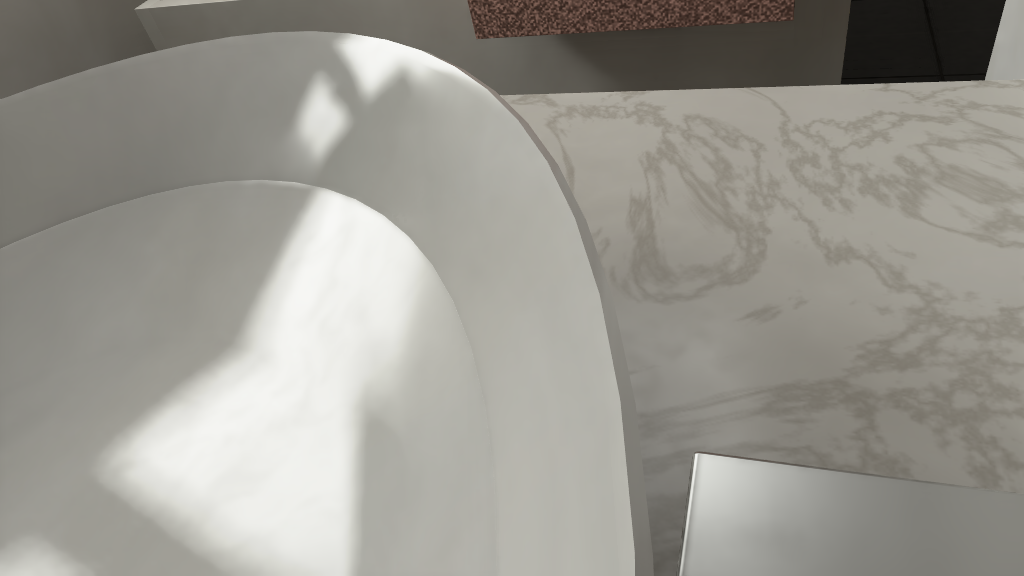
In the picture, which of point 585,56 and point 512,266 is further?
point 585,56

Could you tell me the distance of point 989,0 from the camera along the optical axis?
236.8 centimetres

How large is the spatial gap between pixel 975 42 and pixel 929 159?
2.21 m

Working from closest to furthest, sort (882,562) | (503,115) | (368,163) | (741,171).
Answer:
(882,562) < (503,115) < (368,163) < (741,171)

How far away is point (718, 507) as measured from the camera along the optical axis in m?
0.21

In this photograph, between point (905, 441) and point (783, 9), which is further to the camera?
point (783, 9)

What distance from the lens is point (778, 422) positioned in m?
0.33

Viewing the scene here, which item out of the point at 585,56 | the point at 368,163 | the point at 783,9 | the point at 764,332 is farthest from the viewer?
the point at 585,56

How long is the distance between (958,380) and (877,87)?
0.862ft

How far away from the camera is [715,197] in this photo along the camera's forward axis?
45.0 centimetres

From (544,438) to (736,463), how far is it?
0.194 ft

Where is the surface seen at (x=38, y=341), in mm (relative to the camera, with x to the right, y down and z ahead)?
(-283, 32, 433)

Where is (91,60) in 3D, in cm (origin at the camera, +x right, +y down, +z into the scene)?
(-163.1, -88.2, 281.1)

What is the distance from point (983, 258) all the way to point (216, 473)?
398 mm

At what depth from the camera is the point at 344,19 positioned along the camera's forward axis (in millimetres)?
2190

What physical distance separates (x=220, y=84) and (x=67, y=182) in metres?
0.12

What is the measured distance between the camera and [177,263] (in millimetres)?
446

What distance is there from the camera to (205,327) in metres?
0.42

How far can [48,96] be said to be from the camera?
46.7 cm

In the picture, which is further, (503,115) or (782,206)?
(782,206)

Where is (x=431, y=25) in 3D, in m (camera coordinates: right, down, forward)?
(-0.236, -0.768, 2.120)

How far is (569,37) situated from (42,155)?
1.74 m

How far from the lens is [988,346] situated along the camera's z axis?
333 millimetres
